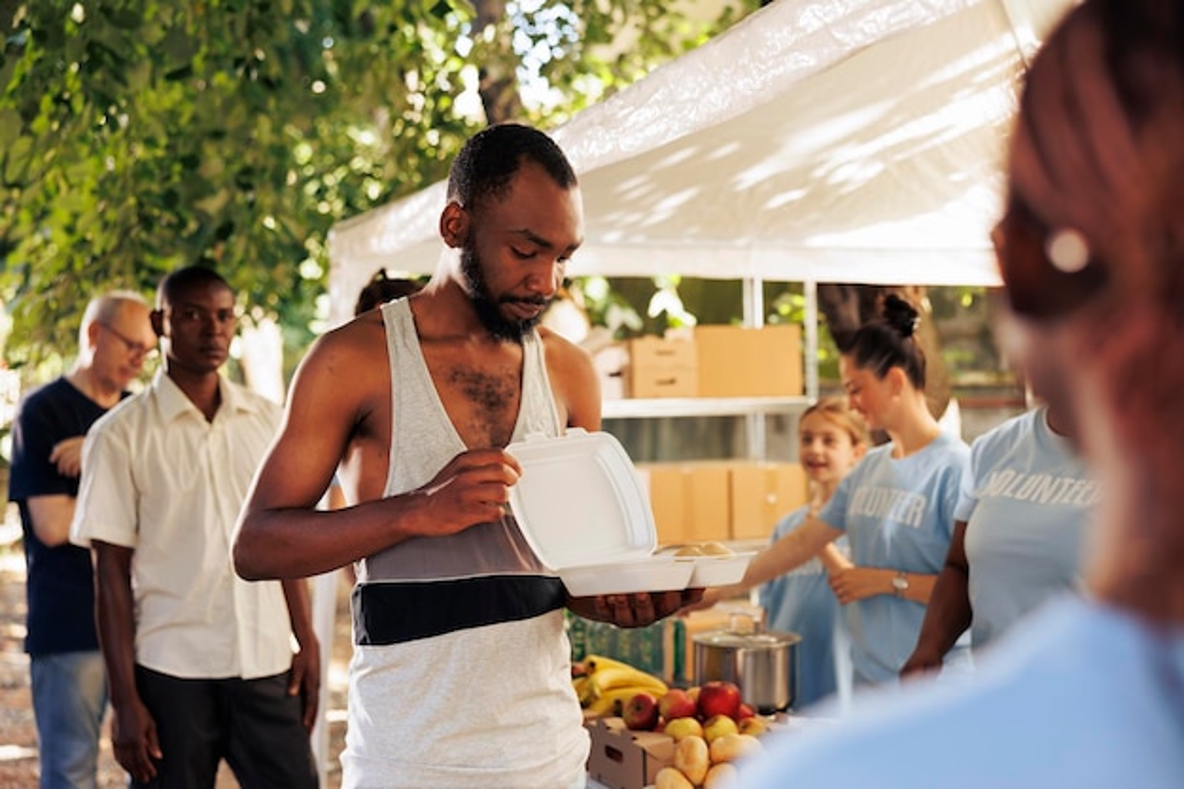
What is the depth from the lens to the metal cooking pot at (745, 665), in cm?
439.1
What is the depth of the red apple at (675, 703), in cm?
398.6
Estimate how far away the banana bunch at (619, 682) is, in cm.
445.3
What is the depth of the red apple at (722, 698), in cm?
394.9
